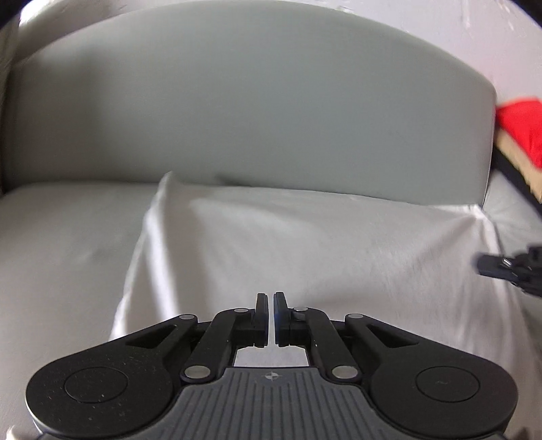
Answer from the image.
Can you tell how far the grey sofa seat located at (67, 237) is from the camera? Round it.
7in
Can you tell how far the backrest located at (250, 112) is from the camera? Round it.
10in
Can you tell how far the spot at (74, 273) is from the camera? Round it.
6in
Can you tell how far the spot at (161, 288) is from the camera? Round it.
6in
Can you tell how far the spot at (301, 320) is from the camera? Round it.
4in
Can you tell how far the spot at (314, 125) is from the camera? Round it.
10in
